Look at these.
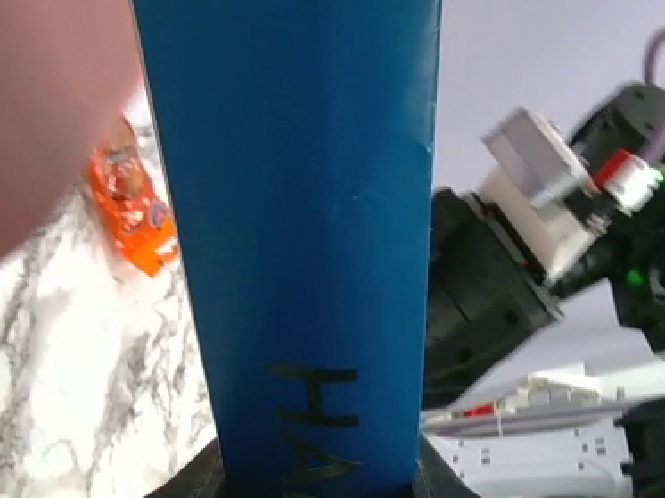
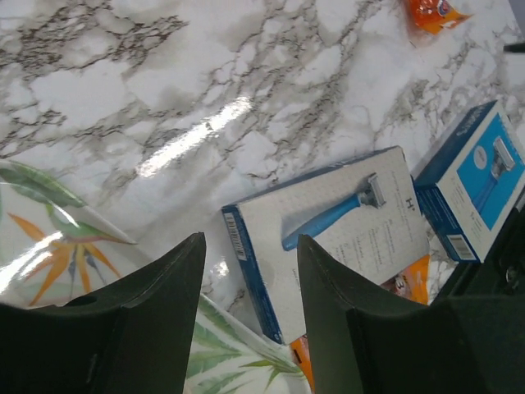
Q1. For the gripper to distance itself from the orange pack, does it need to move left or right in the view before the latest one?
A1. right

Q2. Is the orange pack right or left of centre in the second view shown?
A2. right

